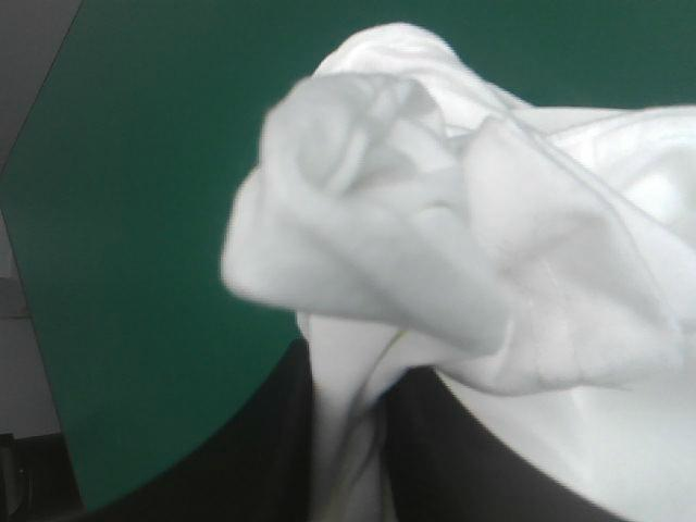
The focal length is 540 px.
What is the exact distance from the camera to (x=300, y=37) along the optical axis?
0.310 meters

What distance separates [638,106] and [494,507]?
0.176 metres

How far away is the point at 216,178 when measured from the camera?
1.129 feet

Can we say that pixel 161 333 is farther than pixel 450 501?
Yes

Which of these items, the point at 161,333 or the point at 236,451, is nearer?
the point at 236,451

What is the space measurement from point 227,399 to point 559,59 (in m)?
0.247

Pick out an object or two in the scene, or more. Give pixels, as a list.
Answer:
- T-shirt (435, 250)

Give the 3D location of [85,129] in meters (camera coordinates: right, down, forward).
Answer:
(-0.227, -0.092, 0.471)

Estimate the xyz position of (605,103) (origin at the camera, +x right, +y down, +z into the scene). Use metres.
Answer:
(0.096, -0.049, 0.201)

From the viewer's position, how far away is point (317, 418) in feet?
0.315

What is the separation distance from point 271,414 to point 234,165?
26.5 cm

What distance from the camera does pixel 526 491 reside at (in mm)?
66

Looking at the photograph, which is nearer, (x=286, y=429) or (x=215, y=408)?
(x=286, y=429)

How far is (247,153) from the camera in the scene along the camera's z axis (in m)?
0.327

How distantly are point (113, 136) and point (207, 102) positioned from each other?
12.2cm

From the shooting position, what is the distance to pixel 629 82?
197 millimetres

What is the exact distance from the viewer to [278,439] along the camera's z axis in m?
0.079

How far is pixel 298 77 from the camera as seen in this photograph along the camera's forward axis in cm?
30.6
